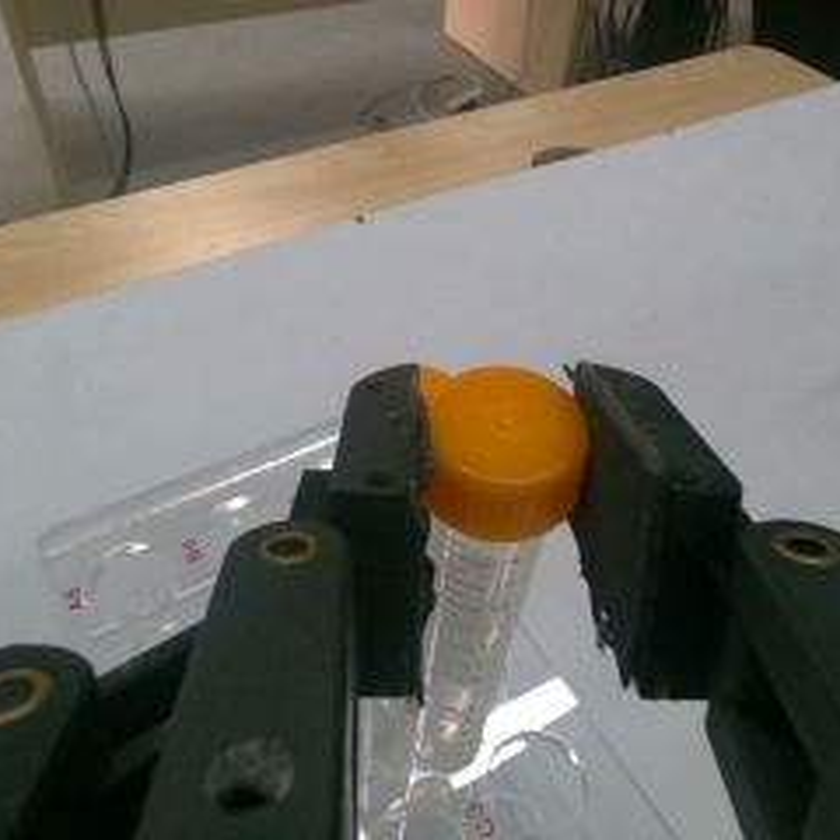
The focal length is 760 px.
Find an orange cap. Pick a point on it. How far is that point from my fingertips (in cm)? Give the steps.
Where the fingertips would meet: pixel (487, 433), depth ≈ 11.2 cm
Orange cap: pixel (509, 439), depth ≈ 9.5 cm
Ahead = object depth − fingertip depth = 9.5 − 11.2 = -1.7 cm
Right of the fingertips ≈ 0.1 cm
Down from the fingertips ≈ 0.0 cm
Straight-line distance = √(ahead² + right² + down²) = √((-1.7)² + 0.1² + 0.0²) = 1.7 cm
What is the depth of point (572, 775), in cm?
19.9
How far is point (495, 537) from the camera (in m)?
0.096
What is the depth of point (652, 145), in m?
0.423
